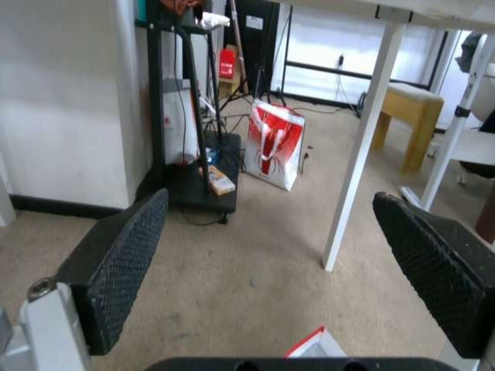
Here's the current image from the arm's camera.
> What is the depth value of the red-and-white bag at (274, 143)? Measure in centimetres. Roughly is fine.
129 centimetres
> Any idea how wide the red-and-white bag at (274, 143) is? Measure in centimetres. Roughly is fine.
29 centimetres
